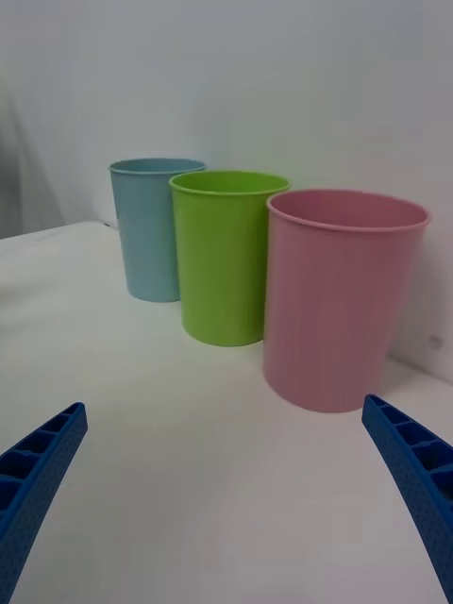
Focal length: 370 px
Please report the distance between the lens and the point at (259, 30).
(A) 107 cm (B) 50 cm (C) 24 cm (D) 228 cm

(B)

What's the range from the camera to the point at (212, 175)?
(A) 97 cm (B) 56 cm

(B)

I want to know how far the point at (306, 42) is from the camera.
(A) 89 cm (B) 47 cm (C) 170 cm

(B)

Does the point at (169, 422) appear deeper in the image than the point at (243, 332)?
(A) Yes (B) No

(B)

What is the distance between the camera and the point at (162, 41)?
(A) 16 cm (B) 129 cm (C) 32 cm (D) 64 cm

(D)

